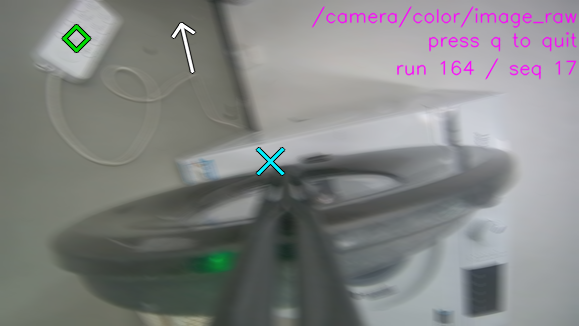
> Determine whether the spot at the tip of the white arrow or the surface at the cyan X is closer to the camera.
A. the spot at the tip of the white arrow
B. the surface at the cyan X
B
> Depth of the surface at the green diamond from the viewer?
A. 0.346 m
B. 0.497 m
B
